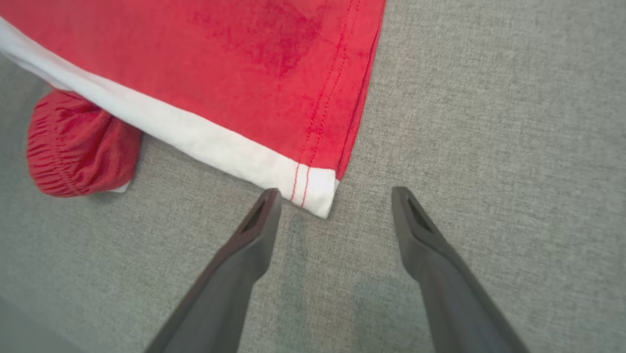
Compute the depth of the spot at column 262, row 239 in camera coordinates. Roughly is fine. 82 millimeters
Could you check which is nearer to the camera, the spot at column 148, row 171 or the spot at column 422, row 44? the spot at column 422, row 44
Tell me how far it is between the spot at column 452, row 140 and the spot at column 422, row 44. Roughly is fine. 54 millimeters
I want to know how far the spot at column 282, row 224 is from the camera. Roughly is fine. 134 millimeters
